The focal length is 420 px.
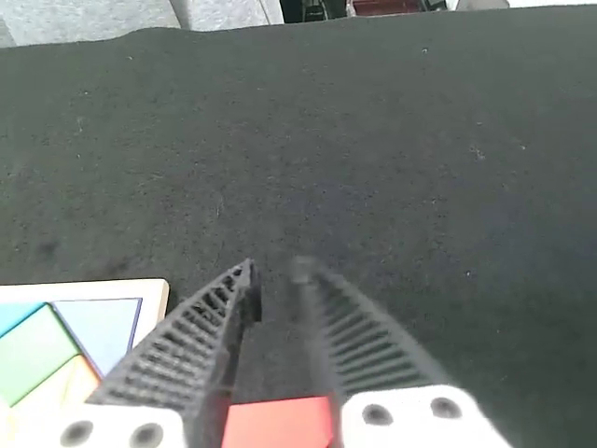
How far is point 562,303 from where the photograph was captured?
0.20 meters

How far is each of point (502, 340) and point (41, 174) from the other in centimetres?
29.2

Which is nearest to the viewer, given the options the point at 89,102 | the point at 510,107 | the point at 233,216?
the point at 233,216

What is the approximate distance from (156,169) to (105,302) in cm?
9.6

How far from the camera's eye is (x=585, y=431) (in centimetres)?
17.2

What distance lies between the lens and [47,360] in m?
0.20

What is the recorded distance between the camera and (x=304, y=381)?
0.636 feet

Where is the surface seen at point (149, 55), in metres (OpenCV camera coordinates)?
(-0.119, -0.134, 0.354)

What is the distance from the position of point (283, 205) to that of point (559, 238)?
5.93 inches

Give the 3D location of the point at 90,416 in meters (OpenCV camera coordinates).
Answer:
(-0.035, 0.035, 0.074)

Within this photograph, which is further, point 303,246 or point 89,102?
point 89,102

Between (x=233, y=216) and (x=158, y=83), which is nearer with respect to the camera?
(x=233, y=216)

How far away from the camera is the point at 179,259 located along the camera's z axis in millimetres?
237

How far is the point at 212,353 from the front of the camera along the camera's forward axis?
91 mm

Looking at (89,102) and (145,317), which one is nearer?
(145,317)

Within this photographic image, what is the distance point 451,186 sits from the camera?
0.826ft

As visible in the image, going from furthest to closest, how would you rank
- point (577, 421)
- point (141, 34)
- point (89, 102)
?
point (141, 34) → point (89, 102) → point (577, 421)

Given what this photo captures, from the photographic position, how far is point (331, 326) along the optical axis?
3.93 inches

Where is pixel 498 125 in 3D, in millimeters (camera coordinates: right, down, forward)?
(133, -59, 277)

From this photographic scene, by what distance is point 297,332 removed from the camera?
20.7 centimetres

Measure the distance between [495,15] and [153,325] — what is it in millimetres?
347

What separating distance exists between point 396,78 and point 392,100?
0.078 ft

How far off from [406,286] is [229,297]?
13.0cm
